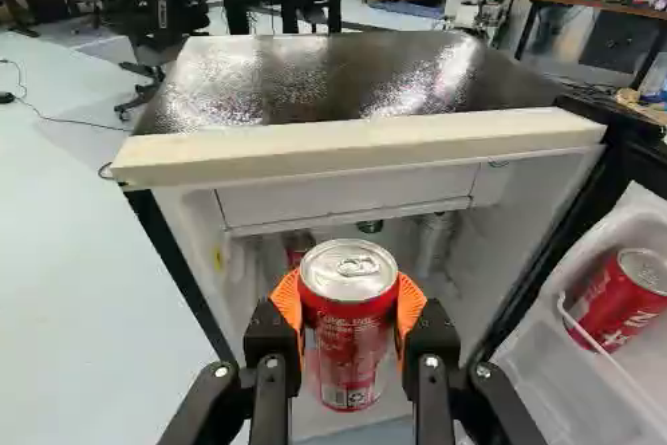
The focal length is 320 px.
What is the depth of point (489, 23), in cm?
256.6
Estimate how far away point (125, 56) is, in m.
2.925
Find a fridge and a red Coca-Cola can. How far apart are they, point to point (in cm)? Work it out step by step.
Fridge: at (654, 425), depth ≈ 27.3 cm
Red Coca-Cola can: at (636, 282), depth ≈ 26.2 cm
Gap in the image plane ≈ 13.2 cm
Depth gap = 27.3 − 26.2 = 1.1 cm
Distance = √(gap in the image plane² + depth gap²) = √(13.2² + 1.1²) = 13.2 cm
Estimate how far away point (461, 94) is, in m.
0.353
